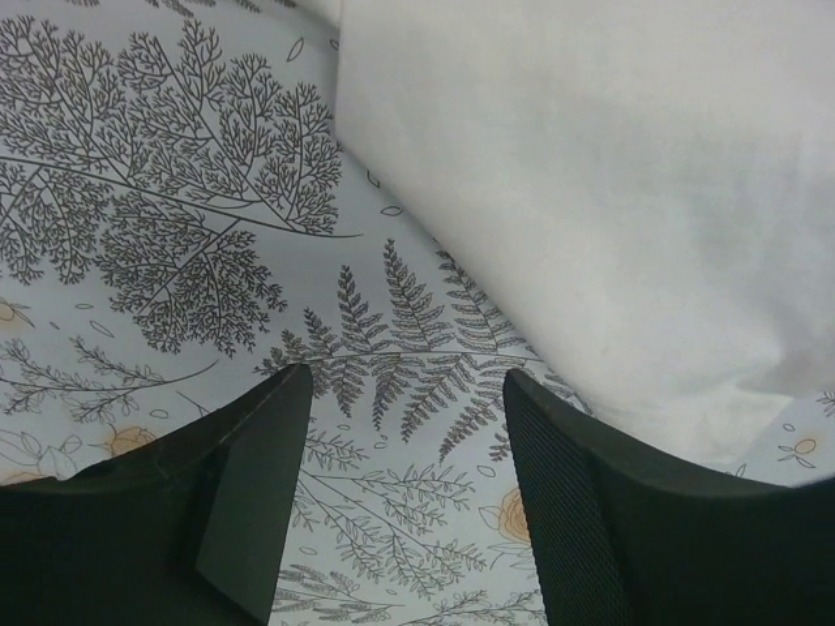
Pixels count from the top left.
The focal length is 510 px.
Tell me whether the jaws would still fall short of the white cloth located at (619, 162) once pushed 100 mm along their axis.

no

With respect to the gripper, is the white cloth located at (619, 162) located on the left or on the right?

right

